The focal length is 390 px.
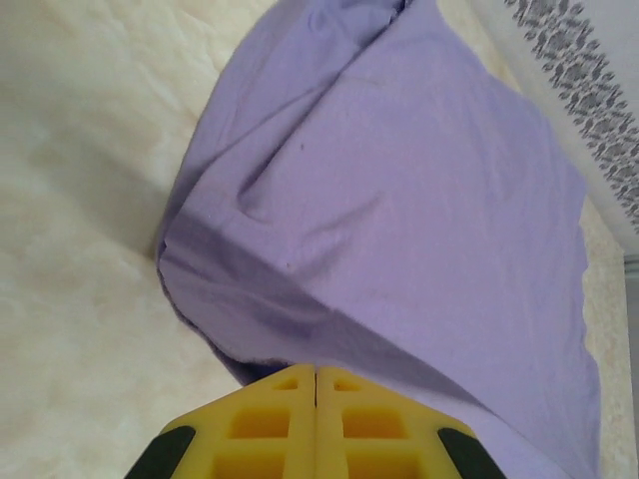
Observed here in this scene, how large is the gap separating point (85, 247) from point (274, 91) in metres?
0.158

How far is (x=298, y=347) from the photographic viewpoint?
0.241 meters

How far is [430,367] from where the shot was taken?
31.7cm

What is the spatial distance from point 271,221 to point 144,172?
77mm

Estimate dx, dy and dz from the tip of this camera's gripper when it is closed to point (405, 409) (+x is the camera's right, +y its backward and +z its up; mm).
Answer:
(16, 23, 4)

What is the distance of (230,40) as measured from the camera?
0.257m

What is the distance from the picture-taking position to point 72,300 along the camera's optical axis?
0.174 m

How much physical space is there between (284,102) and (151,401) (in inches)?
7.96

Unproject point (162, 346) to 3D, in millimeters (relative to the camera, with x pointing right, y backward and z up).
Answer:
(-75, -195, -52)

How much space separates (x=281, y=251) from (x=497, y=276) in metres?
0.280

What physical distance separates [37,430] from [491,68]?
608 mm

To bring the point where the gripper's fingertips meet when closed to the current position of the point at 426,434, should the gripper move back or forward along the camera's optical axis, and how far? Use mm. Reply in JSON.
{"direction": "back", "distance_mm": 32}

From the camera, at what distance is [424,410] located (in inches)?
2.77

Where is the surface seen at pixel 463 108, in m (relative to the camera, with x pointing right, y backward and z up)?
(0.164, -0.424, 0.146)

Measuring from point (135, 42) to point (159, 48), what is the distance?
13 millimetres

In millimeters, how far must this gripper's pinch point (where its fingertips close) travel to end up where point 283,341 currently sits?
145

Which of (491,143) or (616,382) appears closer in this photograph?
(491,143)

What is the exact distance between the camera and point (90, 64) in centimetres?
19.7

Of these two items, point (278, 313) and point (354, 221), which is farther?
point (354, 221)

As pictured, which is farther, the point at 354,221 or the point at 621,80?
the point at 621,80

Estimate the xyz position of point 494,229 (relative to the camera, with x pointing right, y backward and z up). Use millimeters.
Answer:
(200, -430, 15)

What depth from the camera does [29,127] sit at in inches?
6.89

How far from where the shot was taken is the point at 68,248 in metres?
0.176

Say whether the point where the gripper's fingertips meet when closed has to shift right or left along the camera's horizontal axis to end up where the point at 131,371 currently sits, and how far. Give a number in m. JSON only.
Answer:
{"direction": "left", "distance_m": 0.086}

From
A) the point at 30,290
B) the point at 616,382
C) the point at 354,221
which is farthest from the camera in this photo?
the point at 616,382

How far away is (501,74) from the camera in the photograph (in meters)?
0.557

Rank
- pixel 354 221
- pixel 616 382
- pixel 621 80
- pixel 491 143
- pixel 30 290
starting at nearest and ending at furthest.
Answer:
pixel 30 290 → pixel 354 221 → pixel 491 143 → pixel 621 80 → pixel 616 382
